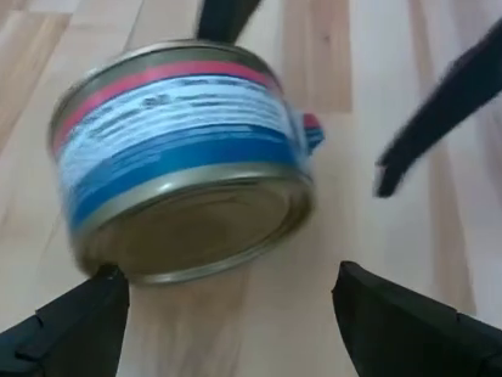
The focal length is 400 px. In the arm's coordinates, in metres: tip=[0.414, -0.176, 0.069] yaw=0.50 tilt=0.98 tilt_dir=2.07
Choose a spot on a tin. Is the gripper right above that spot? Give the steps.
Tin: at (184, 157)
Going straight down, the gripper lands at: (221, 343)
Error right in the picture: about -0.012 m
Error up in the picture: about 0.018 m
Picture right, in the arm's axes = (cos(yaw), sin(yaw)) = (cos(0.50), sin(0.50)) = (0.878, 0.479)
Picture up, in the arm's axes = (-sin(yaw), cos(yaw)) = (-0.479, 0.878)
Move = error right * picture right + error up * picture up = -0.012 * (0.878, 0.479) + 0.018 * (-0.479, 0.878) = (-0.019, 0.010) m
New position = tip + move = (0.414, -0.176) + (-0.019, 0.010) = (0.395, -0.166) m
Length of the move = sqrt((-0.019)^2 + 0.010^2) = 0.021 m
Lined up (within 0.02 m)? 0.021 >= 0.02, so no
